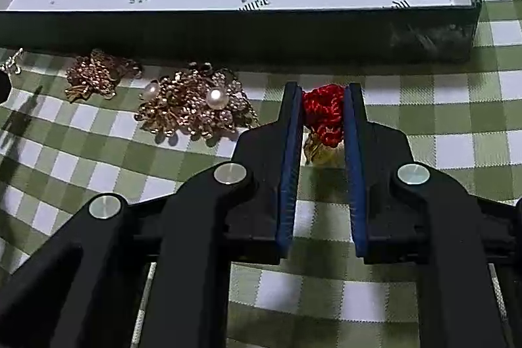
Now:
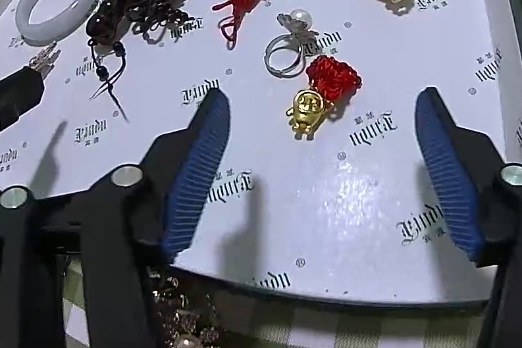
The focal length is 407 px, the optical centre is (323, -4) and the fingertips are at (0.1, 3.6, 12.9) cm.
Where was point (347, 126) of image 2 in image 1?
out of view
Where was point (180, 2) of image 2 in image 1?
out of view
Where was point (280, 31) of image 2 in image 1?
out of view
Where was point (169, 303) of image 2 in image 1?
[203, 73]
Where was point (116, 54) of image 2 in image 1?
out of view
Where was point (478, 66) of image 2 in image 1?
out of view
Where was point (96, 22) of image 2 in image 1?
out of view
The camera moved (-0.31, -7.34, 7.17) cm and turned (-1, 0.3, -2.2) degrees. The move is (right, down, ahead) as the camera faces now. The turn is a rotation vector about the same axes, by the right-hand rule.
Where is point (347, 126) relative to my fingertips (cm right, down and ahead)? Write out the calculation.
In image 1: out of view, so can't triangulate
Depth by eye ≈ 15.4 cm
Right of the camera ≈ 0.9 cm
Down from the camera ≈ 5.1 cm
From the fingertips = (right, down, depth) − fingertips = (0.9, 5.1, 15.4) − (0.1, 3.6, 12.9) = (0.8, 1.5, 2.5) cm
Would the fingertips close on that exact spot? no
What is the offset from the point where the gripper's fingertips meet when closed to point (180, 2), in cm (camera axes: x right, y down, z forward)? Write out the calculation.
In image 1: out of view, so can't triangulate
Depth by eye ≈ 21.6 cm
Right of the camera ≈ -7.9 cm
Down from the camera ≈ 0.4 cm
From the fingertips = (right, down, depth) − fingertips = (-7.9, 0.4, 21.6) − (0.1, 3.6, 12.9) = (-8.0, -3.2, 8.7) cm
Would the fingertips close on that exact spot? no
